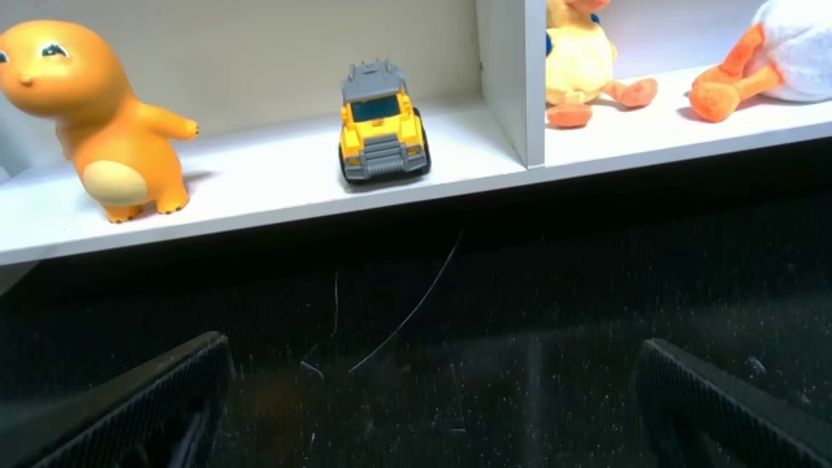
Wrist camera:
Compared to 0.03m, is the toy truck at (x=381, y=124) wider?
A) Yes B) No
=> A
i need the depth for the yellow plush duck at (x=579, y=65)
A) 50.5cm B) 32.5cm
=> B
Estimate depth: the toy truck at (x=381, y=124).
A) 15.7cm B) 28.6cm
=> B
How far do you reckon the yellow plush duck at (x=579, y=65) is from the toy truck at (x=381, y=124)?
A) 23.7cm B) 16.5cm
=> B
